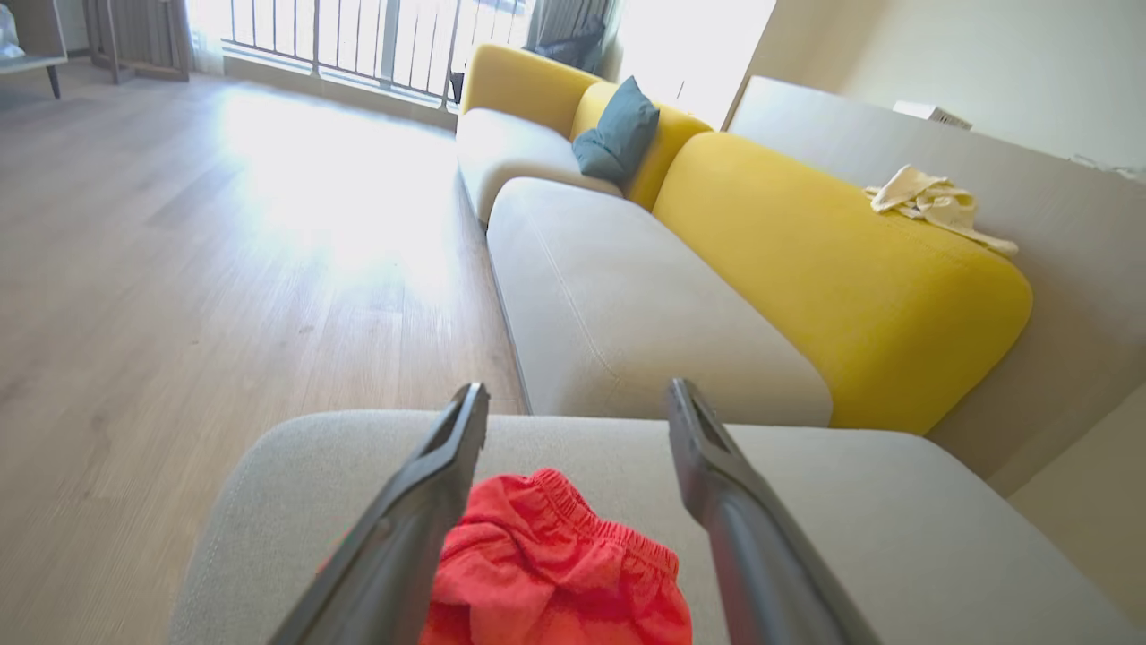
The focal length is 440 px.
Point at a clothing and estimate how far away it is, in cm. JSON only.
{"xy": [555, 572], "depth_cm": 25.7}
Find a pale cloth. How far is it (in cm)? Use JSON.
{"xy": [931, 202], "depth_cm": 84.1}
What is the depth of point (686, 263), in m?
1.113
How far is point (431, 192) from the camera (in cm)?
201.5
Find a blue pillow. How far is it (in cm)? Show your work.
Location: (619, 134)
Endpoints: (590, 176), (652, 104)
Span in pixels = sqrt((652 - 590)^2 + (176 - 104)^2) = 95 px
True span: about 33.3 cm
Distance = focal length * true span / span in pixels = 440 * 33.3 / 95 = 154.2 cm
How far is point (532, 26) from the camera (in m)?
2.890
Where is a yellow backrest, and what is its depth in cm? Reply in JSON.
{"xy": [833, 260], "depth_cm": 90.3}
